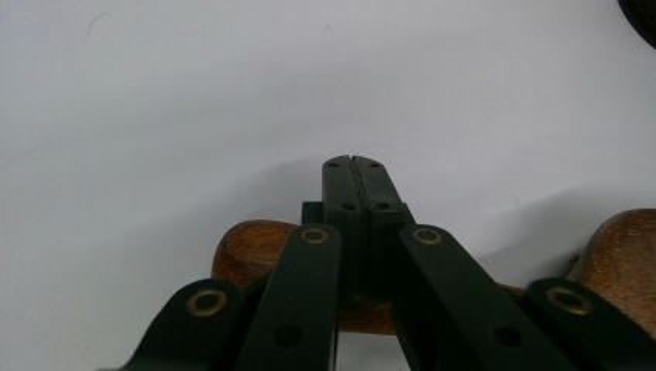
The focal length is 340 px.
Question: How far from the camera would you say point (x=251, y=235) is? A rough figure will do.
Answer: roughly 9 centimetres

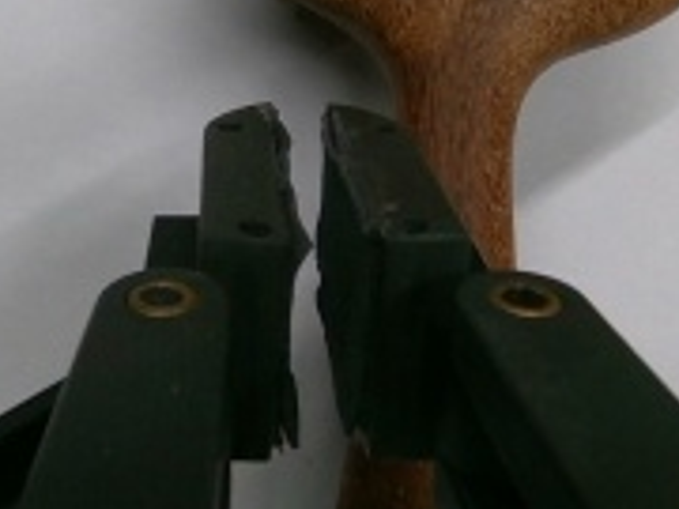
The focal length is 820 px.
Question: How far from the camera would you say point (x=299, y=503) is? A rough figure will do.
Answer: roughly 13 centimetres

